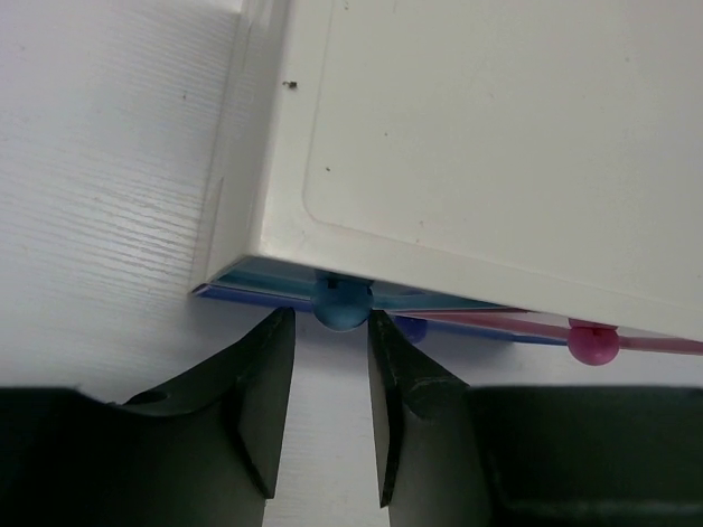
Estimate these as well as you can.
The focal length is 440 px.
what is distance of the surface at <590, 501> to the camera
Report lengths in centimetres. Just the number.
2.9

Determine whether the surface at <624, 92> is positioned farther from the camera than the surface at <461, 509>.
Yes.

How do the surface at <685, 373> and the surface at <258, 398> compare, which is closer to the camera?
surface at <258, 398>

